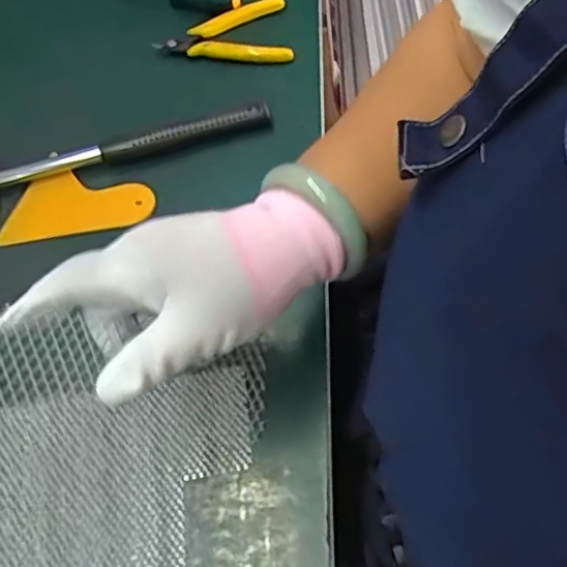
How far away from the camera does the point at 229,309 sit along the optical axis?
0.30 meters

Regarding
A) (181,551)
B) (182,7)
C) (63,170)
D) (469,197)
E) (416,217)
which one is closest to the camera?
(469,197)

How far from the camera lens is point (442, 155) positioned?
0.24m

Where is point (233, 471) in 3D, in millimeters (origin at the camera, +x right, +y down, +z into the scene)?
(-27, 107, 384)

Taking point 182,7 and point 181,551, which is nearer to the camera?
point 181,551

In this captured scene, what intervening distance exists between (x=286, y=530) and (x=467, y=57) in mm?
283

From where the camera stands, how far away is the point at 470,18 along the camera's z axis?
0.920 ft

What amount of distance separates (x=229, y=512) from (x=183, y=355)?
12.1 centimetres

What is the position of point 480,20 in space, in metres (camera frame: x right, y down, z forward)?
(0.092, -0.123, 0.275)

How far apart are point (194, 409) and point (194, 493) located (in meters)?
0.05

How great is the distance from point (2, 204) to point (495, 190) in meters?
0.39

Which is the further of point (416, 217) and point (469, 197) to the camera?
point (416, 217)

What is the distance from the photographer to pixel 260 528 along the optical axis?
367mm

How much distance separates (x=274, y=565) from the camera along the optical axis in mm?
357

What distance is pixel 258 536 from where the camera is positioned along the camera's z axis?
14.38 inches

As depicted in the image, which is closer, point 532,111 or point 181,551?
point 532,111

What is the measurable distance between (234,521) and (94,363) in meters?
0.12

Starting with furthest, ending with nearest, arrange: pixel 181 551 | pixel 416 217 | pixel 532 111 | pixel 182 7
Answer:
1. pixel 182 7
2. pixel 181 551
3. pixel 416 217
4. pixel 532 111

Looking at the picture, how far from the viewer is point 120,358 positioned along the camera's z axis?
0.993ft

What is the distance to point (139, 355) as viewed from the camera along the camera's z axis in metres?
0.30

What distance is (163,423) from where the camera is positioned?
399 millimetres

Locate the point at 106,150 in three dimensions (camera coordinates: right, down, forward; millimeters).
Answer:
(-134, -103, 490)

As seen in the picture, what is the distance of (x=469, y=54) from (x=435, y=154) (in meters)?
0.13
